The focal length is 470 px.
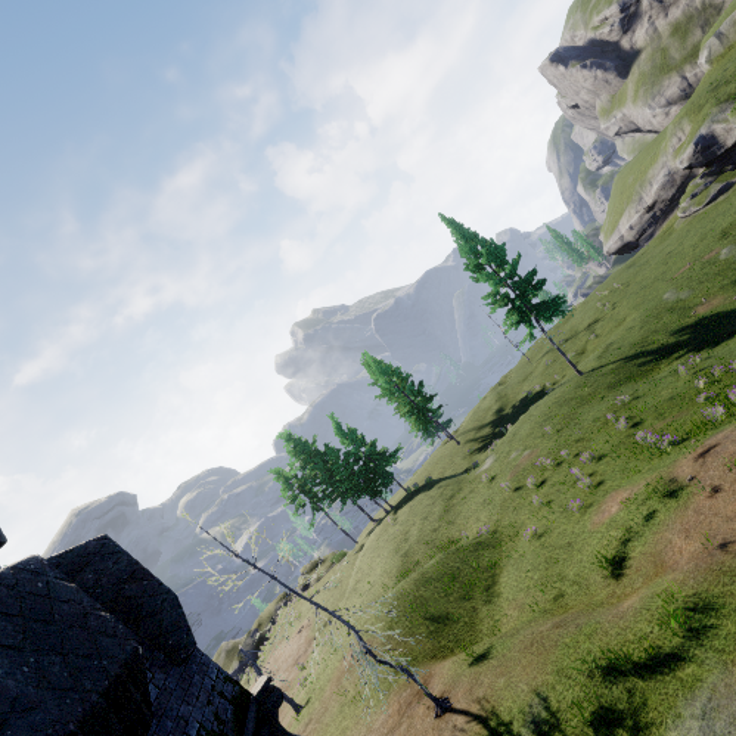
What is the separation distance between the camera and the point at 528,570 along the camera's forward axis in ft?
56.7

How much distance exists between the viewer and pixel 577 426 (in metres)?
25.9

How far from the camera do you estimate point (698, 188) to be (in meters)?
44.2

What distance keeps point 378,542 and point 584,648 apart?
26643 millimetres

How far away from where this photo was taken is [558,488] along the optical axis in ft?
70.2

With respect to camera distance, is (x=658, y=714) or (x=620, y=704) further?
(x=620, y=704)

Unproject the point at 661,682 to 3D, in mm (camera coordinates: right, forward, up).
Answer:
(6127, 9088, -6546)

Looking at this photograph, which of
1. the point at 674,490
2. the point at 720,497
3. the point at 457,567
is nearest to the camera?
the point at 720,497

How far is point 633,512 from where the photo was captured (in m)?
14.7

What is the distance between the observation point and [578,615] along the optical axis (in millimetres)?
12904

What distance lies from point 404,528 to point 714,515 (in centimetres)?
2419

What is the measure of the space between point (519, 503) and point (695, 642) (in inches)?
567

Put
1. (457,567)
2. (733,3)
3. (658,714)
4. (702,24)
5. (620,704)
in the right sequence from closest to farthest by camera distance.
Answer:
(658,714) < (620,704) < (457,567) < (733,3) < (702,24)

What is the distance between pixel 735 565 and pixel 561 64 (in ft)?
266

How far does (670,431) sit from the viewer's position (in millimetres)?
16937

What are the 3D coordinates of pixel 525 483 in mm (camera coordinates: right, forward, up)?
(8722, 24928, -6334)

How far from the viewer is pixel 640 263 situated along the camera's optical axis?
45813 millimetres

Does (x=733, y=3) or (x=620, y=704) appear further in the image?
(x=733, y=3)

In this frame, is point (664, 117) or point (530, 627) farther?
point (664, 117)

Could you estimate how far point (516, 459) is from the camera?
93.7 ft

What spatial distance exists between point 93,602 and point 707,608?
460 inches

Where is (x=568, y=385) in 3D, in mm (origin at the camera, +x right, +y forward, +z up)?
(14646, 33045, -1343)

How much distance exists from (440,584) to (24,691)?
20131 millimetres
